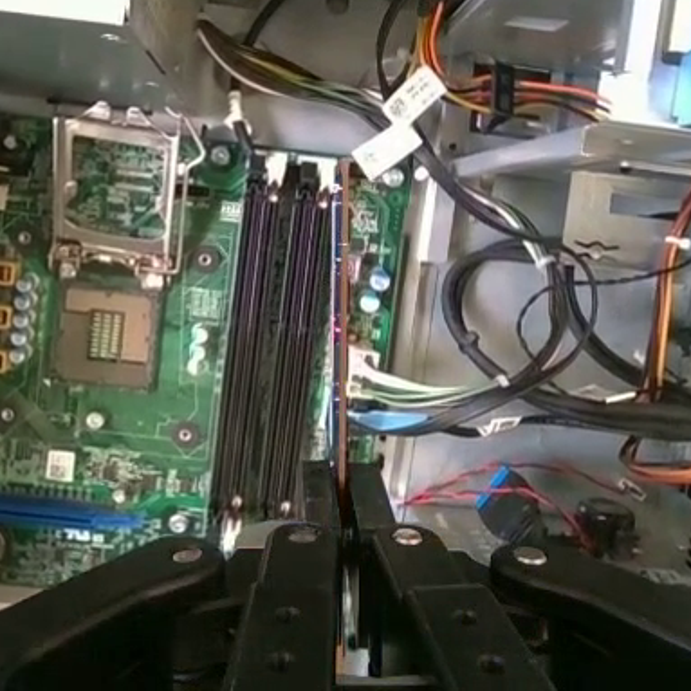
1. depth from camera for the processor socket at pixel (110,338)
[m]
I'd say 0.298 meters.
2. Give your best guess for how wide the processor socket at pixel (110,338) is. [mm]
Around 42 millimeters, I'd say.
